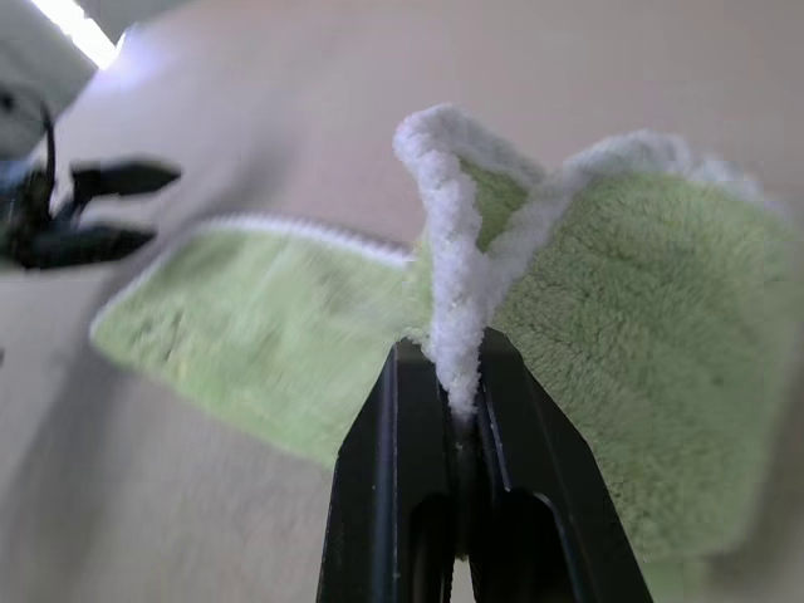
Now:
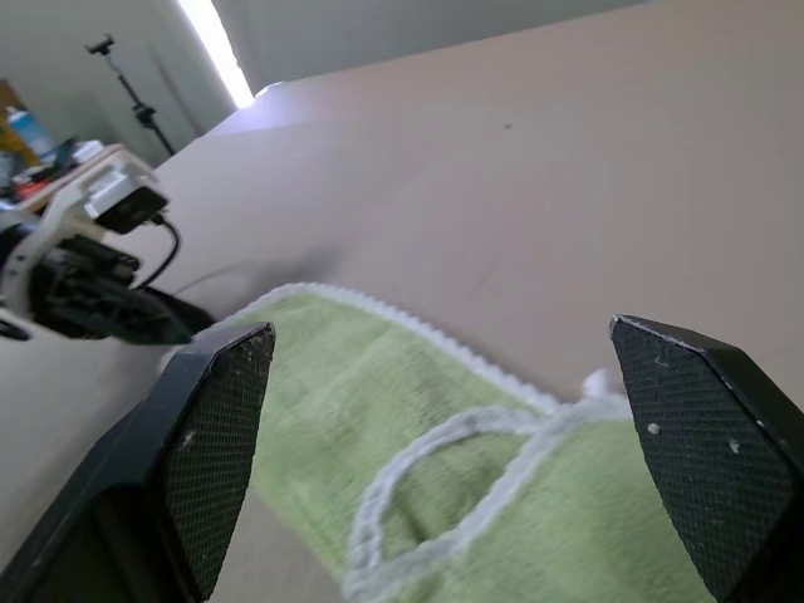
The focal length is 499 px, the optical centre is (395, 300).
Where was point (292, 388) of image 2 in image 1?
[216, 317]
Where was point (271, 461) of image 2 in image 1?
[214, 382]
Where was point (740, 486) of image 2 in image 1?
on the gripper
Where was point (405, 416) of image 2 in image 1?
[314, 309]
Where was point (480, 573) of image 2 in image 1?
hidden
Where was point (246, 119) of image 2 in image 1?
[110, 76]
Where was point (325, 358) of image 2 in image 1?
[239, 283]
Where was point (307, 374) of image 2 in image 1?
[226, 302]
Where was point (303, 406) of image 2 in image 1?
[228, 329]
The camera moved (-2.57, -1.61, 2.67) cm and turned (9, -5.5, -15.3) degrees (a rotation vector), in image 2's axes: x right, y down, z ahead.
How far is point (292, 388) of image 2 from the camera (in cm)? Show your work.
Same point in image 1: (216, 317)
Lens distortion: small
Corrected for the turn = (216, 317) rotated by (-9, 5.5, 15.3) degrees = (258, 353)
Parallax in y = 353 − 388 = -35 px
Pixels from centre = 353 − 300 = 53 px
Depth = (focal length × move down − pixels from centre × move ahead) / parallax = (499 × (-1.61) − 53 × 2.67) / (-35) = (-803.39 − 141.51) / (-35) = -944.9 / (-35) = 27.0 cm
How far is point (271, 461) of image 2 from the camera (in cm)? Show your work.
Same point in image 1: (214, 382)
Lens distortion: small
Corrected for the turn = (214, 382) rotated by (-9, 5.5, 15.3) degrees = (236, 415)
Parallax in y = 415 − 461 = -46 px
Pixels from centre = 415 − 300 = 115 px
Depth = (focal length × move down − pixels from centre × move ahead) / parallax = (499 × (-1.61) − 115 × 2.67) / (-46) = (-803.39 − 307.05) / (-46) = -1110.44 / (-46) = 24.1 cm
